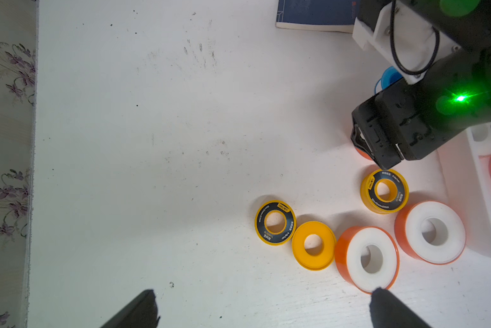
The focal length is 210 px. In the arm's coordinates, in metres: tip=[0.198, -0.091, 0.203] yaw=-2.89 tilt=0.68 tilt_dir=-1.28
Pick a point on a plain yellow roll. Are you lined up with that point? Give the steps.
Plain yellow roll: at (313, 255)
Going straight down, the gripper lands at: (275, 253)
Error right in the picture ≈ 0.047 m
Error up in the picture ≈ -0.002 m
Picture right, in the arm's axes = (cos(yaw), sin(yaw)) = (cos(-2.89), sin(-2.89)) = (-0.969, -0.249)
Picture up, in the arm's axes = (-sin(yaw), cos(yaw)) = (0.249, -0.969)
Move = error right × picture right + error up × picture up = 0.047 × (-0.969, -0.249) + (-0.002) × (0.249, -0.969) = (-0.046, -0.010) m
Goal = tip + move = (0.198, -0.091) + (-0.046, -0.010) = (0.152, -0.101) m
Distance to move = √((-0.046)² + (-0.010)²) = 0.047 m
Lined up (within 0.02 m)? 0.047 ≥ 0.02, so no
